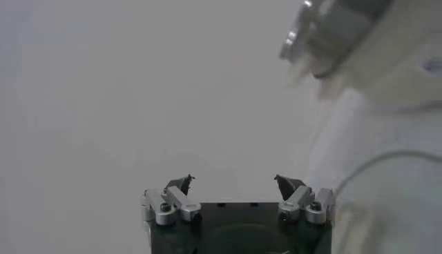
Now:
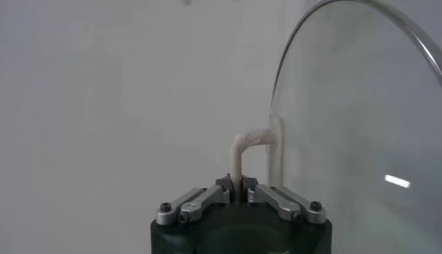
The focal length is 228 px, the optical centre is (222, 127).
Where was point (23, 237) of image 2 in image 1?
[47, 184]
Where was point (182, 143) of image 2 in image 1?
[210, 165]
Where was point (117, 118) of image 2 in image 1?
[169, 124]
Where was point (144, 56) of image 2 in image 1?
[212, 87]
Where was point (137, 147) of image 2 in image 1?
[174, 153]
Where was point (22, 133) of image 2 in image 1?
[91, 103]
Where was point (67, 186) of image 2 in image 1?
[103, 159]
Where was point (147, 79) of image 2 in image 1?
[206, 105]
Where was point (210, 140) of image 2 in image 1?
[232, 172]
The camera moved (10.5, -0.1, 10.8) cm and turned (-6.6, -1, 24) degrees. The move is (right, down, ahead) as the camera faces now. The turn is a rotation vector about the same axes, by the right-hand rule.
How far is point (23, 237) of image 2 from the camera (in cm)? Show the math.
In image 1: (47, 184)
Lens distortion: small
With the camera's turn undone = (47, 184) rotated by (6.6, 1, -24) degrees = (91, 219)
Disparity in x = 91 - 23 = 68 px
Pixels from centre = 91 - 222 = -131 px
Depth = (focal length * move right - pixels from centre * move ahead) / disparity = (228 * 10.5 - (-131) * 10.8) / 68 = (2394 - (-1414.8)) / 68 = 3808.8 / 68 = 56.0 cm
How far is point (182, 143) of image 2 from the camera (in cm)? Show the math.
In image 1: (210, 165)
Lens distortion: small
With the camera's turn undone = (210, 165) rotated by (6.6, 1, -24) degrees = (225, 140)
Disparity in x = 225 - 182 = 43 px
Pixels from centre = 225 - 222 = 3 px
Depth = (focal length * move right - pixels from centre * move ahead) / disparity = (228 * 10.5 - 3 * 10.8) / 43 = (2394 - 32.4) / 43 = 2361.6 / 43 = 54.9 cm
